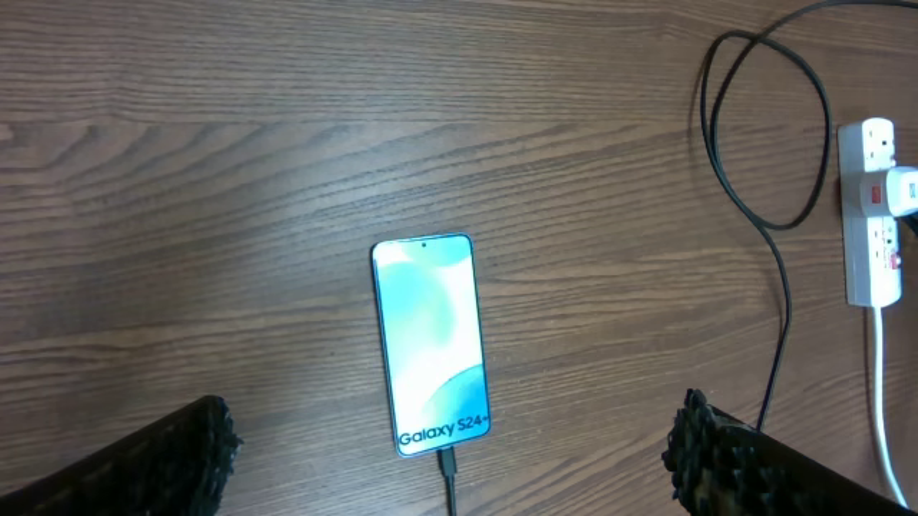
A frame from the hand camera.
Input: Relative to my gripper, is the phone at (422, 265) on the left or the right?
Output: Left
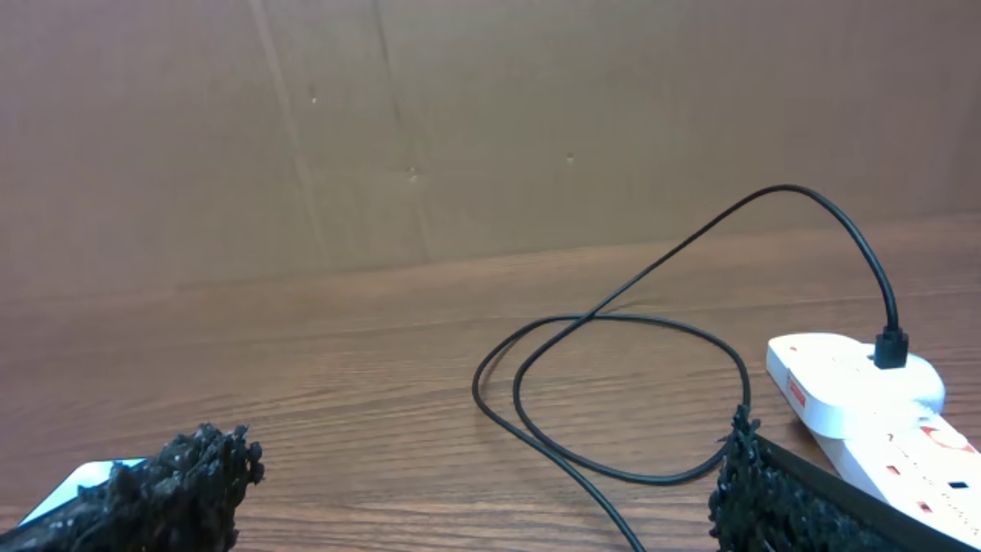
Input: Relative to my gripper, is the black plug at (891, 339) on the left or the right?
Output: Right
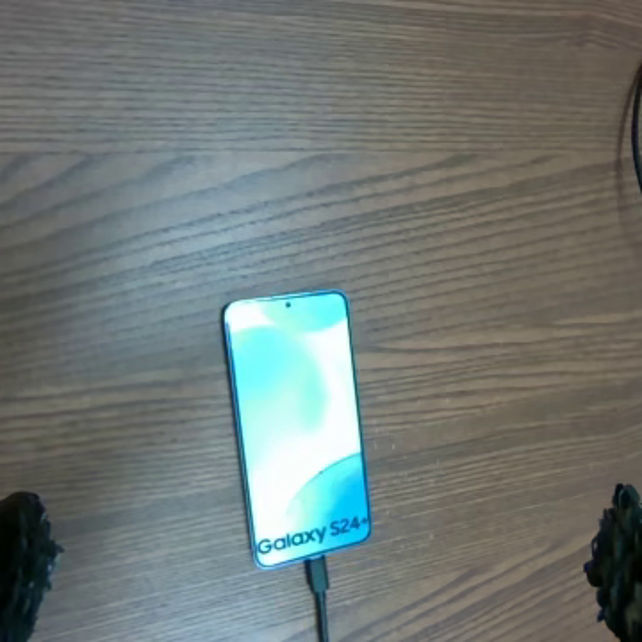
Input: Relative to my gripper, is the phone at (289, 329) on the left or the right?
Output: Left
